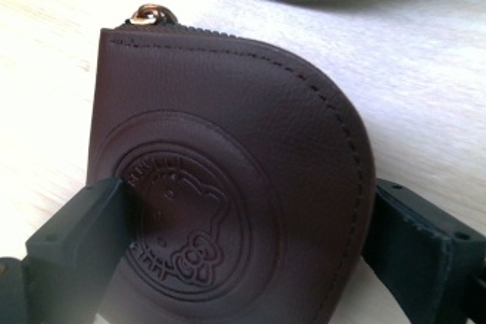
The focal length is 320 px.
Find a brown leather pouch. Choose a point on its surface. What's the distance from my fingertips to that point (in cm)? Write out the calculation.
Where the fingertips would meet: pixel (236, 195), depth ≈ 11.2 cm
Brown leather pouch: pixel (229, 133), depth ≈ 7.0 cm
Forward = object depth - fingertip depth = 7.0 - 11.2 = -4.2 cm
Right of the fingertips ≈ -0.5 cm
Down from the fingertips ≈ -1.6 cm
Distance = √(forward² + right² + down²) = √((-4.2)² + (-0.5)² + (-1.6)²) = 4.5 cm
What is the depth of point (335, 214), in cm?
6.4
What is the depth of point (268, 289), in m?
0.073
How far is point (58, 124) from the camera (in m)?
0.146
